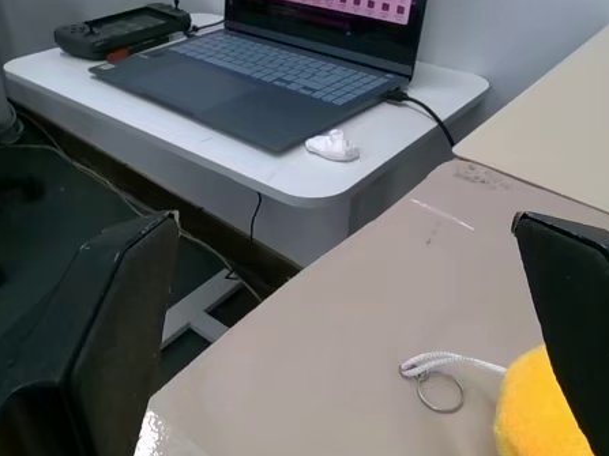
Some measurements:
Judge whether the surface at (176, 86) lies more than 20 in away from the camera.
yep
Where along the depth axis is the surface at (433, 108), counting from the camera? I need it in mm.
around 605 mm
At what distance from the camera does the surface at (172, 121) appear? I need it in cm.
around 57.0 cm
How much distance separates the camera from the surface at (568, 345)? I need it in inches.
around 3.4 in
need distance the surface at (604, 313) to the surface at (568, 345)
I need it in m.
around 0.012 m
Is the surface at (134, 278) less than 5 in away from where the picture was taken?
yep
